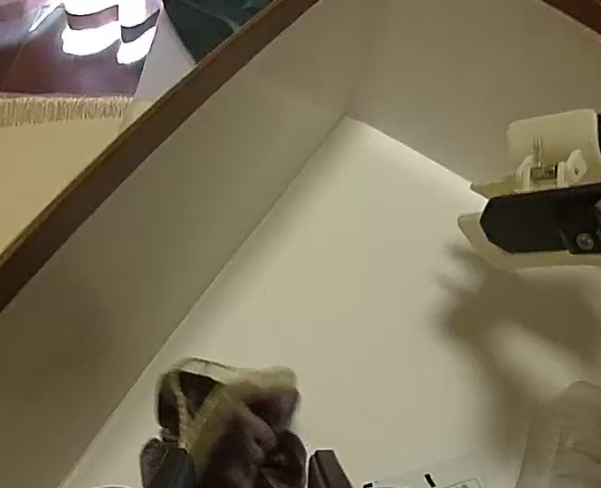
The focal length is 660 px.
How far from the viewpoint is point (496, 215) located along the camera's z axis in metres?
0.193

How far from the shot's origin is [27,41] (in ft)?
4.811

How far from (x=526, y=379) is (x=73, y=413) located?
175 millimetres

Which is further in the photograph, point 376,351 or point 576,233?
point 376,351

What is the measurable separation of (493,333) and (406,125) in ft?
0.347

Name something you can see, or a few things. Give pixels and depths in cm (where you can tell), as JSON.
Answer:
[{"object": "dark furry scrunchie", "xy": [243, 476]}, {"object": "large box", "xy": [270, 113], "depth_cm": 21.0}]

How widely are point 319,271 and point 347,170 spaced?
5.7cm

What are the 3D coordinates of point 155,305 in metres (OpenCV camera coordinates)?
(-0.046, 0.019, 0.204)

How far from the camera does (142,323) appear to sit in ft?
0.658

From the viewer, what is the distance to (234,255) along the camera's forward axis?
257mm

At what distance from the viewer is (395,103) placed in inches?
11.76

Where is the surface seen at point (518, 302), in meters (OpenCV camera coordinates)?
(0.095, 0.024, 0.274)

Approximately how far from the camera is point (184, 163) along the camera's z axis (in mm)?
170

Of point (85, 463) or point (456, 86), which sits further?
point (456, 86)

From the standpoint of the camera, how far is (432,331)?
260 millimetres

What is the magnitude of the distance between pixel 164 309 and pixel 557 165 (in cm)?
13.7

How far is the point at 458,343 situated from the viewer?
25.9 cm

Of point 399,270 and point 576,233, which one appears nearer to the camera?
point 576,233
